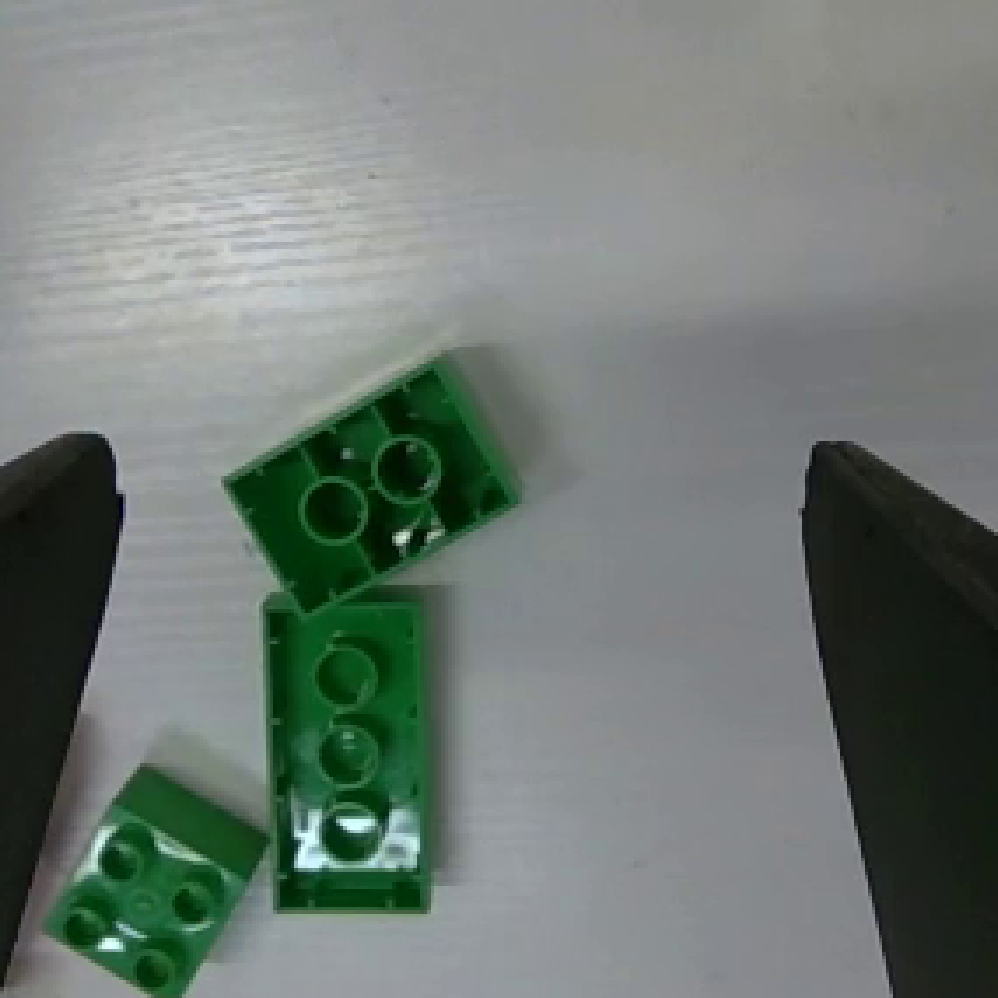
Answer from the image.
To move the small green brick @ (348, 691) toward the frame edge it is already nearest, should the wrist yaw left or right?

right

Counting the small green brick @ (348, 691) and the green lego @ (169, 866), how many lie further right in the image than the green lego @ (169, 866): none or one?

one

If a scanner read this picture from top to bottom, which of the green lego @ (169, 866) or the small green brick @ (348, 691) would get scanned first?

the small green brick

